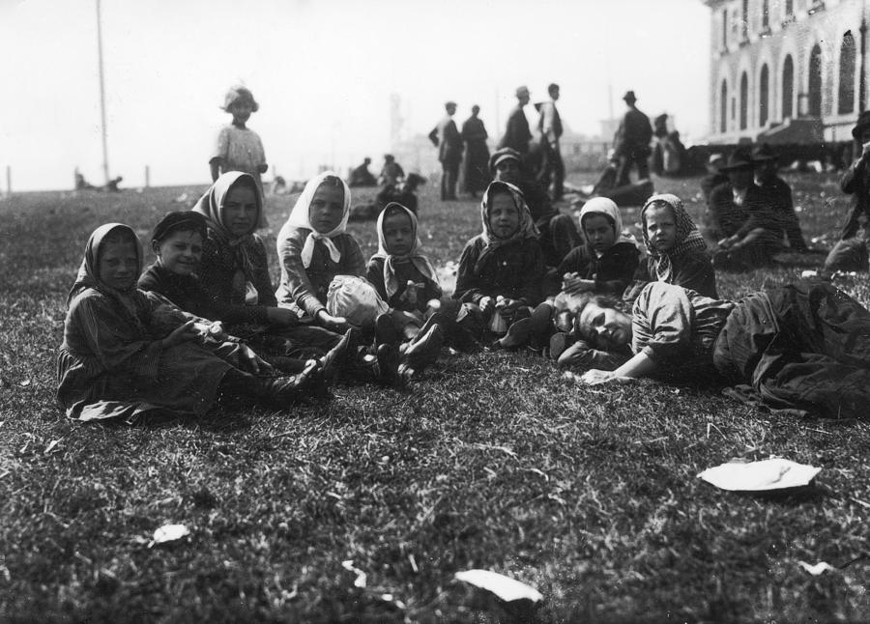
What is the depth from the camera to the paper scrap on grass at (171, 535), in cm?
287.5
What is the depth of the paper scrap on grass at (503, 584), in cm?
249.0
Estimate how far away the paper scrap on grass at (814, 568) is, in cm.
255.5
